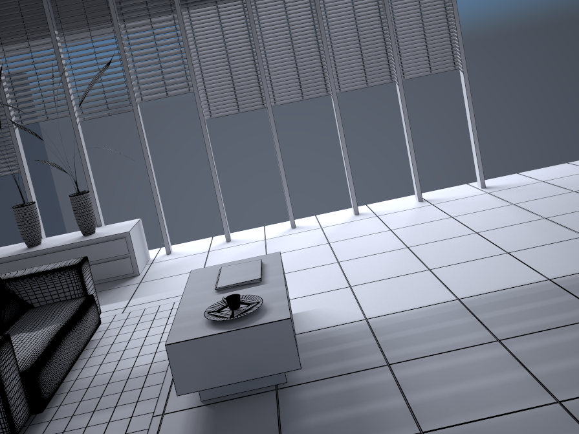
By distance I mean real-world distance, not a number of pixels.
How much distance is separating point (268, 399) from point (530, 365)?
1299mm

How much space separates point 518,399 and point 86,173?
480 centimetres

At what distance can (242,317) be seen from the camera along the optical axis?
3.10 metres

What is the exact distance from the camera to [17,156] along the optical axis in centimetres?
593

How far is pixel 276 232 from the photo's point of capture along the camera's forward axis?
6.24 metres

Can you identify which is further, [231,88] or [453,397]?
[231,88]

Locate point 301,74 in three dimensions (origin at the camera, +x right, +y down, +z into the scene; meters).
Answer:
(0.13, -1.54, 6.02)

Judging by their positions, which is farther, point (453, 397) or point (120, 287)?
point (120, 287)

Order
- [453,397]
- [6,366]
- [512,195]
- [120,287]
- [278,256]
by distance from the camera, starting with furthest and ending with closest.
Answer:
[512,195] → [120,287] → [278,256] → [6,366] → [453,397]

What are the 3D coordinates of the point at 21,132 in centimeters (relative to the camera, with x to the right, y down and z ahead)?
(-794, -251, 1671)

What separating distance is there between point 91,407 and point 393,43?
14.7 feet

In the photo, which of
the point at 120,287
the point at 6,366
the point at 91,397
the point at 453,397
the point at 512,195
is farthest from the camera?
the point at 512,195

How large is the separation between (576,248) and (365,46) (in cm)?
306

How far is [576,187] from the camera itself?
5632mm

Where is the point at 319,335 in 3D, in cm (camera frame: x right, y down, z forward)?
(18, 72, 362)

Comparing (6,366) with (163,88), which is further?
(163,88)

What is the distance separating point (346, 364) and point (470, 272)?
1.37 meters

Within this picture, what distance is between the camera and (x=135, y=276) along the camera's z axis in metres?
5.68

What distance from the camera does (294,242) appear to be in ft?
18.7

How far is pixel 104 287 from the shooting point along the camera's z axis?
18.1 ft

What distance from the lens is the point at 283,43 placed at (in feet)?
19.6

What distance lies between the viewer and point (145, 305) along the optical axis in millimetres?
4793

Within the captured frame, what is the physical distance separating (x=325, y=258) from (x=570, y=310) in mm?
2182
